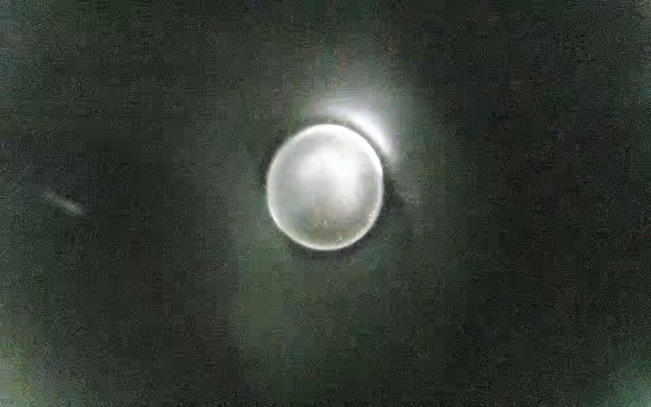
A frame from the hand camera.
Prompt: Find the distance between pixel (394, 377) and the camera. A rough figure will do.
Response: around 0.05 meters

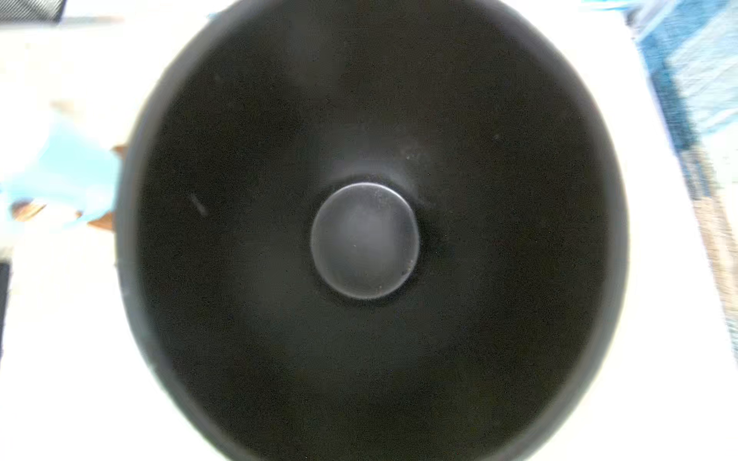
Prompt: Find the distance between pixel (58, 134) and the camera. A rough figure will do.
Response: around 0.24 meters

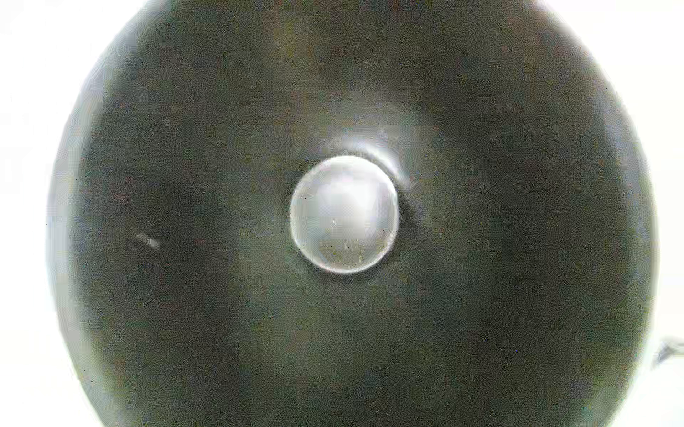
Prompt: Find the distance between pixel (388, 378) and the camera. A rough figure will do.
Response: around 0.09 meters

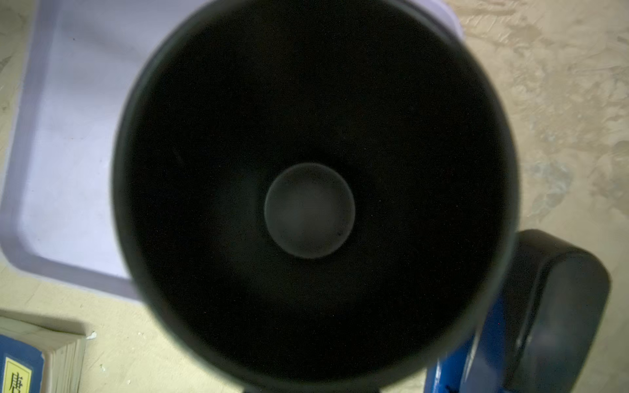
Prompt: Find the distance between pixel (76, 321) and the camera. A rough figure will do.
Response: around 0.17 meters

